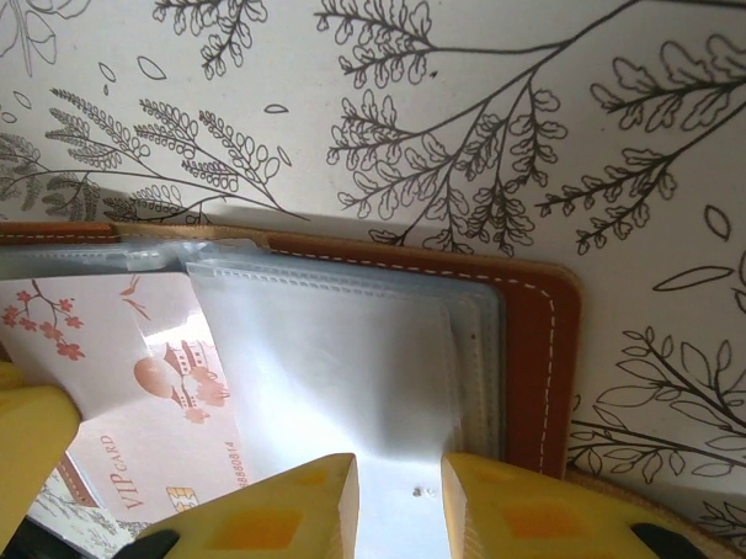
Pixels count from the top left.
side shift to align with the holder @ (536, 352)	2.1 centimetres to the right
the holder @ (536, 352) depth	7.6 centimetres
